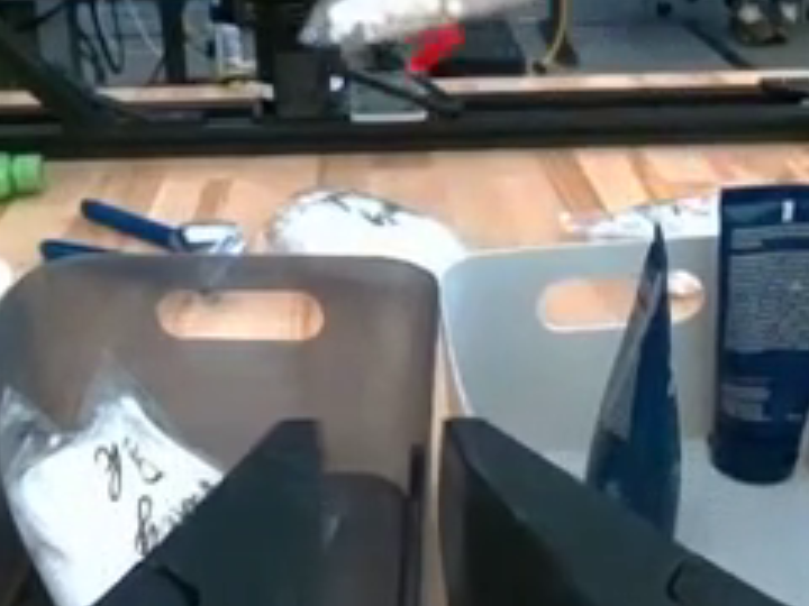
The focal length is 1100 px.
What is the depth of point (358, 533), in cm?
36.2
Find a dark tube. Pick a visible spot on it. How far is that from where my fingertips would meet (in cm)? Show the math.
Where the fingertips would meet: at (403, 482), depth ≈ 10.9 cm
Dark tube: at (783, 318), depth ≈ 35.5 cm
Forward = object depth − fingertip depth = 35.5 − 10.9 = 24.6 cm
Right of the fingertips ≈ 14.7 cm
Down from the fingertips ≈ -1.1 cm
Distance = √(forward² + right² + down²) = √(24.6² + 14.7² + (-1.1)²) = 28.7 cm
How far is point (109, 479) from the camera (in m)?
0.321
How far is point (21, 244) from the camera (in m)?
0.612
